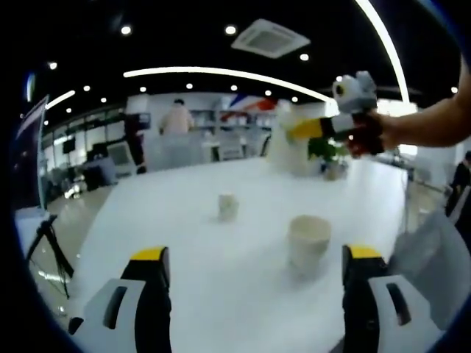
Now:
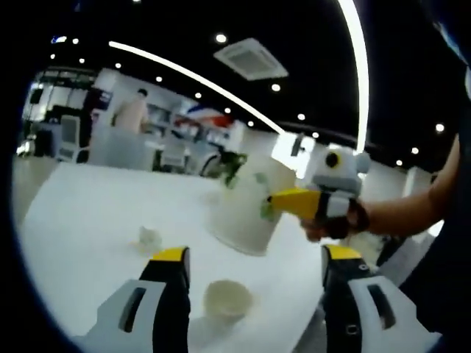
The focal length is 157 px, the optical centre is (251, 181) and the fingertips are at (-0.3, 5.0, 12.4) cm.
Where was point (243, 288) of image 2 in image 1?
[321, 219]
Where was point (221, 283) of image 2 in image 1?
[302, 217]
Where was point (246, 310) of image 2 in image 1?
[329, 236]
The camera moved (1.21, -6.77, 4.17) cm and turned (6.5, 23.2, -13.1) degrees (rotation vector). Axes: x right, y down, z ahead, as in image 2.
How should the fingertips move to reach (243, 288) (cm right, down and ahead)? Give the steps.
Match in image 1: (321, 219)
Lens distortion: too large to triangulate
Depth by eye ≈ 20.7 cm
Right of the camera ≈ -1.4 cm
Down from the camera ≈ 17.1 cm
From the fingertips = (right, down, depth) - fingertips = (-1.4, 17.1, 20.7) - (-0.3, 5.0, 12.4) = (-1.1, 12.1, 8.3) cm
Would the fingertips close on that exact spot? no
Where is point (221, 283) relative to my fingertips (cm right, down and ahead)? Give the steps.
Match in image 1: (302, 217)
Lens distortion: too large to triangulate
Depth by eye ≈ 20.7 cm
Right of the camera ≈ -4.7 cm
Down from the camera ≈ 16.2 cm
From the fingertips = (right, down, depth) - fingertips = (-4.7, 16.2, 20.7) - (-0.3, 5.0, 12.4) = (-4.4, 11.2, 8.3) cm
Would the fingertips close on that exact spot? no
